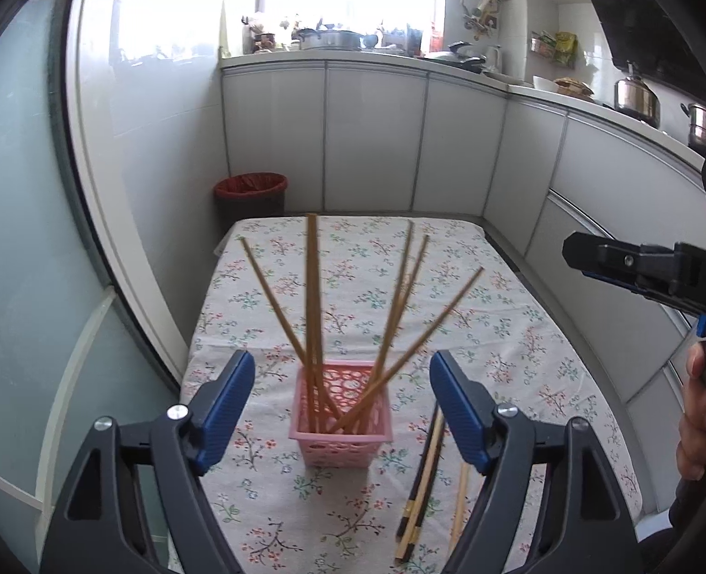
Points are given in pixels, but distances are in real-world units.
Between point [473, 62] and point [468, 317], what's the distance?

Best guess: 109.0 centimetres.

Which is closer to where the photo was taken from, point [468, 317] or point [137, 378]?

It's point [137, 378].

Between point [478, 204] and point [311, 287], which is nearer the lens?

Point [311, 287] is nearer the lens.

